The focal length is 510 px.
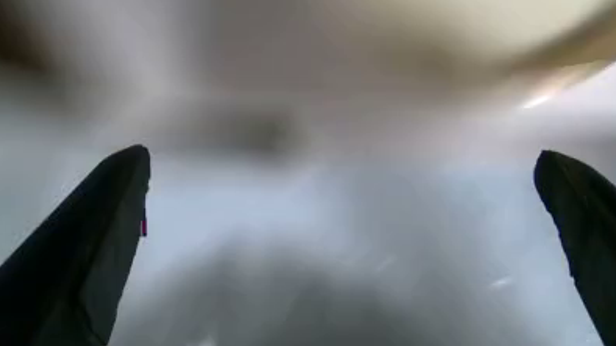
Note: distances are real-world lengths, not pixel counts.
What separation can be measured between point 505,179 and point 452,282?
5.39 inches

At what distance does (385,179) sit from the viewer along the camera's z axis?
627 millimetres

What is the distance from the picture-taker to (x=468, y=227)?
1.964 ft

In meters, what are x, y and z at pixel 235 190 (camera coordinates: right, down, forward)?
(-0.098, 0.023, 0.689)

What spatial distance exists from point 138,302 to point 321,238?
292 mm

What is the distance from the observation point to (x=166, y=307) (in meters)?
0.72

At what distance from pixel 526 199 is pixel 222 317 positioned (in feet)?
1.37

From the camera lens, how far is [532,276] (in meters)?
0.58

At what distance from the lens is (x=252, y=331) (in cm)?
68.3

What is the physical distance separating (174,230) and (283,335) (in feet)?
0.68

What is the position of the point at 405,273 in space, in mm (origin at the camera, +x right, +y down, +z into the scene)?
(119, 123, 622)

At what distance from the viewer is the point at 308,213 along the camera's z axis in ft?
2.15

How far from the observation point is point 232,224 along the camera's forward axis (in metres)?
0.69

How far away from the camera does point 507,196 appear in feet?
1.93

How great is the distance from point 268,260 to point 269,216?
2.30 inches

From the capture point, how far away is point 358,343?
0.64 meters

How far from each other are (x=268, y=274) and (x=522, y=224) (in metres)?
0.32

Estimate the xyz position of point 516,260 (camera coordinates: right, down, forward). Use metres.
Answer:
(0.240, 0.101, 0.585)
